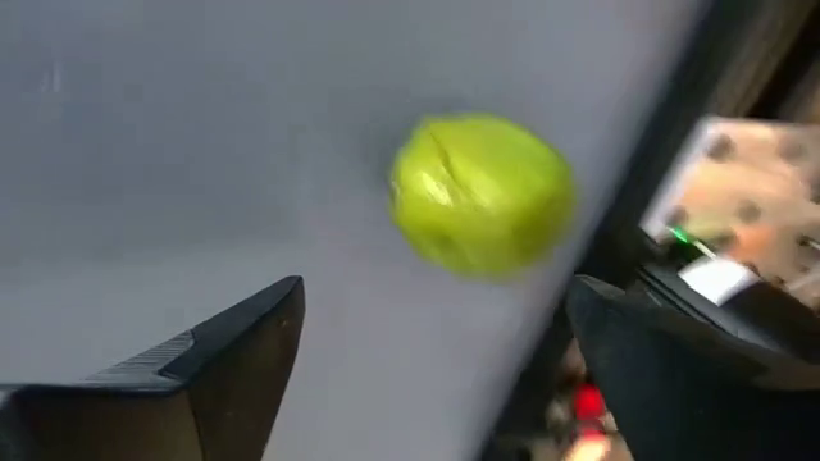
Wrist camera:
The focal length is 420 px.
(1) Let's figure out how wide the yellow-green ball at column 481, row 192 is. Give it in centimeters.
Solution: I'd put it at 5.6 cm.
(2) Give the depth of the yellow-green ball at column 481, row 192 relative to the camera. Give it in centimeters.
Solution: Somewhere near 11.4 cm.
